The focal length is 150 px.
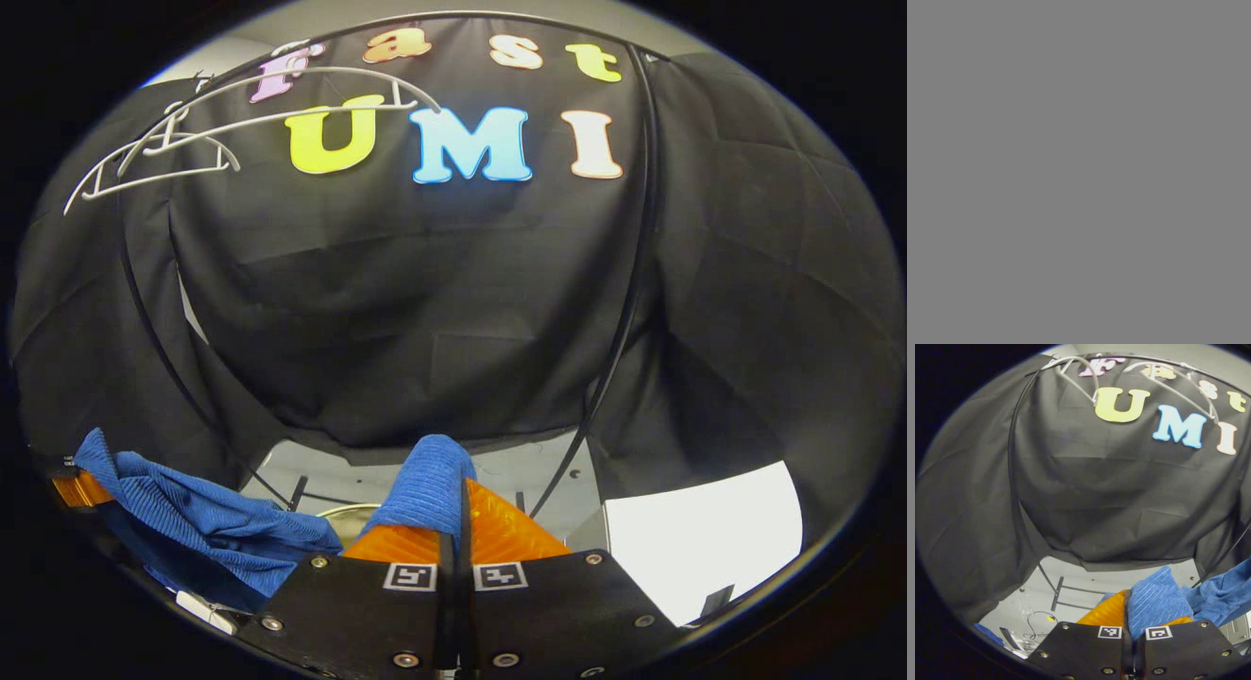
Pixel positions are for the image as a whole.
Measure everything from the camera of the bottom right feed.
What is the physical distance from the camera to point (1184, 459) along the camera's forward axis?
2.173ft

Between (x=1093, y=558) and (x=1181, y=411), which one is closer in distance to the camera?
(x=1181, y=411)

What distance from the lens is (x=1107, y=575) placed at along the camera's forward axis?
3.488ft

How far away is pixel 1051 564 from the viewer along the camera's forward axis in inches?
47.69

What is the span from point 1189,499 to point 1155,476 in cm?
29.6

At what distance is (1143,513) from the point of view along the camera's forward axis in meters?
0.89

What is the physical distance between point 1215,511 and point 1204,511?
0.10 meters

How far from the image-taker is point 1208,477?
0.65m

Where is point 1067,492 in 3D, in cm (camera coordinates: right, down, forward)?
(-9.7, -12.9, 91.1)

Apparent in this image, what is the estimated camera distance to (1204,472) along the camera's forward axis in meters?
0.65

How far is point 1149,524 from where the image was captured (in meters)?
0.91

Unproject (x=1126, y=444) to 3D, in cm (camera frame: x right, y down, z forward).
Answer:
(20.8, -42.4, 71.8)

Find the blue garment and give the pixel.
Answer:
[1224, 586]

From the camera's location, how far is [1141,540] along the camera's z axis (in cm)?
97.9

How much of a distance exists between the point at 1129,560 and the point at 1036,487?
931mm

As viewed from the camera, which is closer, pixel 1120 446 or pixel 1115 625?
pixel 1115 625

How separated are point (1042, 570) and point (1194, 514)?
1.03 meters
